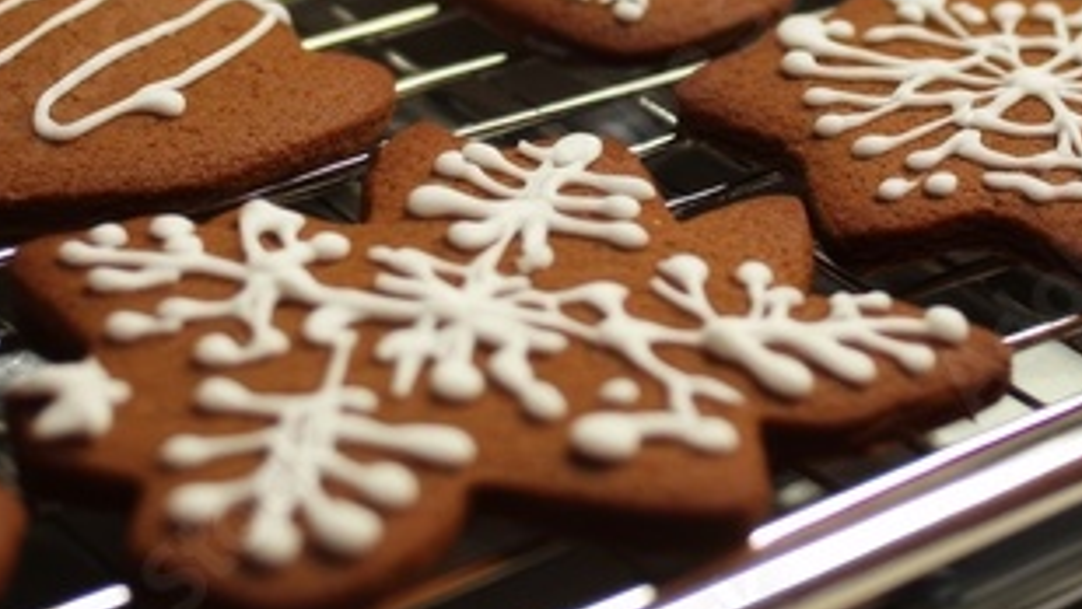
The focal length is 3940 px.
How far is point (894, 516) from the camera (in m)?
0.39
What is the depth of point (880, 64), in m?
0.47
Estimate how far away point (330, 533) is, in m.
0.39
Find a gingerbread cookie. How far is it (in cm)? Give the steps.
Pixel: (453, 372)
Edge pixels: (19, 407), (992, 337)
Apparent span = √((992 - 19)² + (407 - 337)²) = 976 px
True span ≈ 10.2 cm
Depth = focal length · true span / apparent span = 3940 · 10.2 / 976 = 41.2 cm
